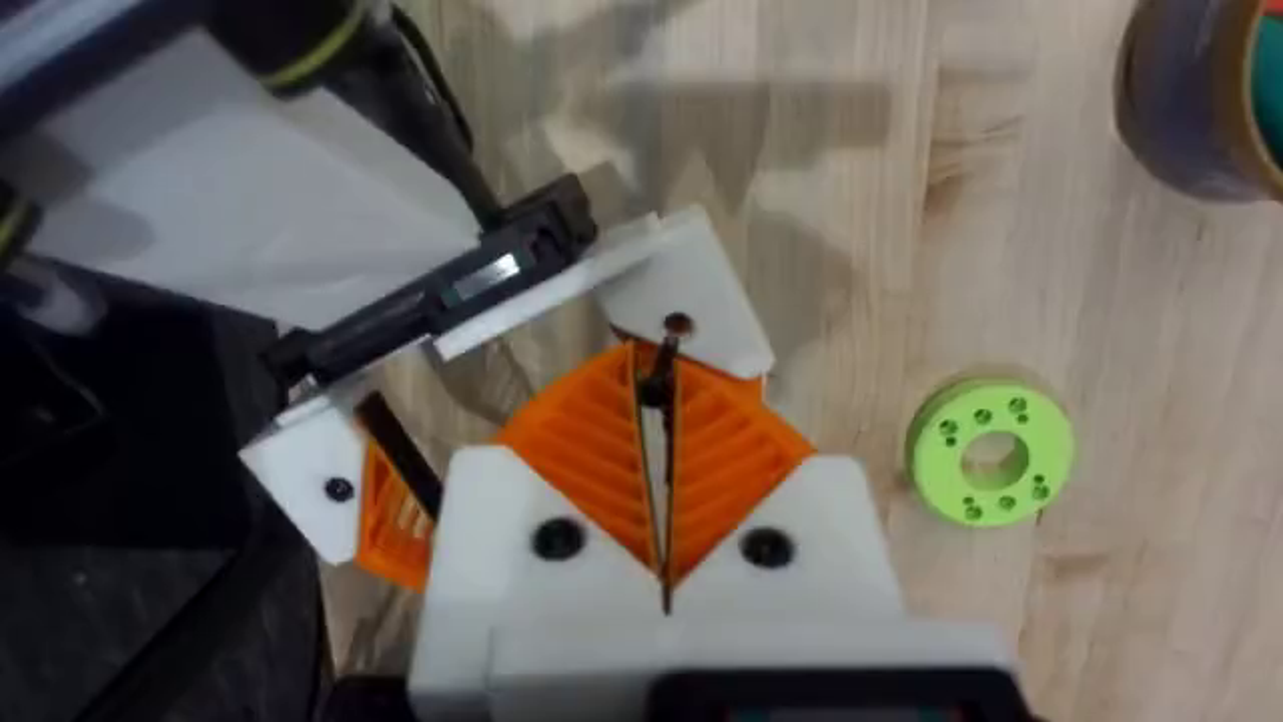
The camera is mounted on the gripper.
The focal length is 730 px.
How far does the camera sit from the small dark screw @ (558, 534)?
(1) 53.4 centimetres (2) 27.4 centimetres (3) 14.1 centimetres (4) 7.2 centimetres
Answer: 3
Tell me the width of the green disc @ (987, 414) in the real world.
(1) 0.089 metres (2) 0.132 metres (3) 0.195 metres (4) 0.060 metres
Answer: 1
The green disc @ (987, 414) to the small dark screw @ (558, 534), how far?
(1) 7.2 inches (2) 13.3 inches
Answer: 2
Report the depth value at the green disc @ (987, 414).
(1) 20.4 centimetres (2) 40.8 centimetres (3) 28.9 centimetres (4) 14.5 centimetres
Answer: 2
